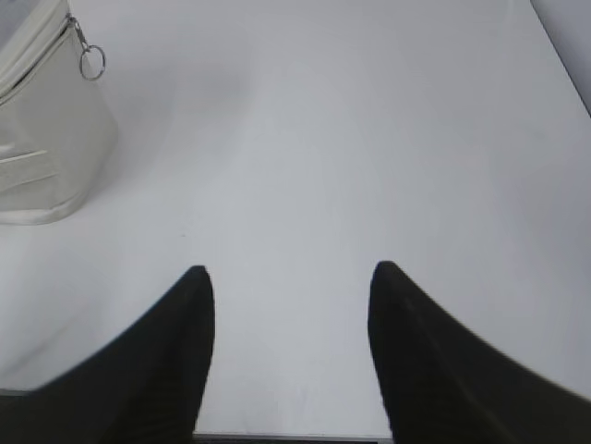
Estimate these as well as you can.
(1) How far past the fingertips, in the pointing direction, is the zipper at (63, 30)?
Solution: About 27.0 cm
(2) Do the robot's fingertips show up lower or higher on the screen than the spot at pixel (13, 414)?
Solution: Higher
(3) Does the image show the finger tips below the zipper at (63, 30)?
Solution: Yes
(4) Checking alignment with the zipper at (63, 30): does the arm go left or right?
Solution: Left
